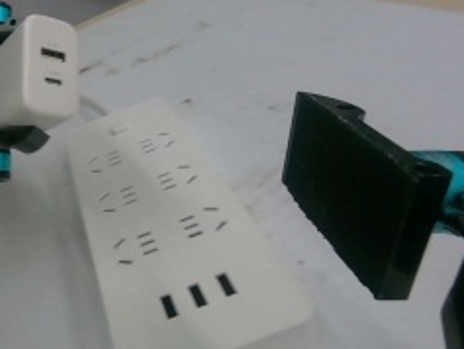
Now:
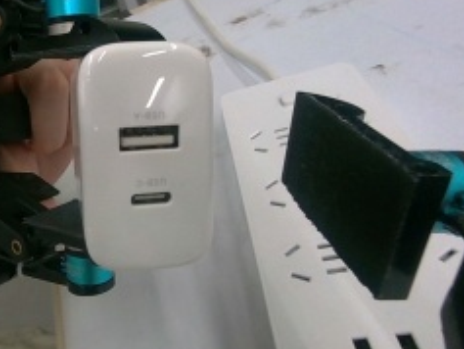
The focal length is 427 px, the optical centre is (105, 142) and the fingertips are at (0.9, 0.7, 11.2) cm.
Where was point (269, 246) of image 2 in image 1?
[102, 243]
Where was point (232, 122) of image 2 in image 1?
[74, 152]
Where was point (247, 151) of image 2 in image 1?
[85, 174]
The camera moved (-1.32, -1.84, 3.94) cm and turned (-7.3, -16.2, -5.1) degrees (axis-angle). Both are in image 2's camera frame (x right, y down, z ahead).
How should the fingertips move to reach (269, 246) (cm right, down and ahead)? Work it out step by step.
Match in image 1: (102, 243)
Lens distortion: small
Without the rotation = (102, 243) rotated by (7.3, 16.2, 5.1) degrees = (218, 194)
Parallax in y = 194 - 246 = -52 px
Pixels from centre = 194 - 142 = 52 px
Depth = (focal length · move down - pixels from centre · move ahead) / parallax = (427 · (-1.84) - 52 · 3.94) / (-52) = (-785.68 - 204.88) / (-52) = -990.56 / (-52) = 19.0 cm
Right of the camera = (x - centre x) · depth / focal length = (269 - 105) · 19.0 / 427 = 7.3 cm
Down from the camera = (y - centre y) · depth / focal length = (246 - 142) · 19.0 / 427 = 4.6 cm
From the fingertips = (right, down, depth) - fingertips = (7.3, 4.6, 19.0) - (0.9, 0.7, 11.2) = (6.4, 3.9, 7.8) cm
Between the fingers? no
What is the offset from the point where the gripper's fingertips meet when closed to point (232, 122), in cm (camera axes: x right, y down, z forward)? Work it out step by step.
Match in image 1: (74, 152)
Lens distortion: small
Without the rotation = (74, 152) rotated by (7.3, 16.2, 5.1) degrees = (198, 99)
Parallax in x = 198 - 232 = -34 px
Pixels from centre = 198 - 105 = 93 px
Depth = (focal length · move right - pixels from centre · move ahead) / parallax = (427 · (-1.32) - 93 · 3.94) / (-34) = (-563.64 - 366.42) / (-34) = -930.06 / (-34) = 27.4 cm
Right of the camera = (x - centre x) · depth / focal length = (232 - 105) · 27.4 / 427 = 8.1 cm
Down from the camera = (y - centre y) · depth / focal length = (122 - 142) · 27.4 / 427 = -1.3 cm
From the fingertips = (right, down, depth) - fingertips = (8.1, -1.3, 27.4) - (0.9, 0.7, 11.2) = (7.2, -2.0, 16.2) cm
Between the fingers? no
